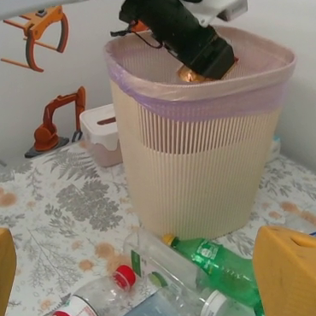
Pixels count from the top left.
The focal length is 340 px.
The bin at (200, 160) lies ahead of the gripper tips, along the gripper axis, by 31.8 cm.
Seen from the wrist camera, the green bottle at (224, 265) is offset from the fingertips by 12.5 cm to the right.
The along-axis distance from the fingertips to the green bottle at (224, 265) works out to 25.6 cm.
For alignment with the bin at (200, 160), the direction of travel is right.
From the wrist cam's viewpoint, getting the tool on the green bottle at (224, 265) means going down.
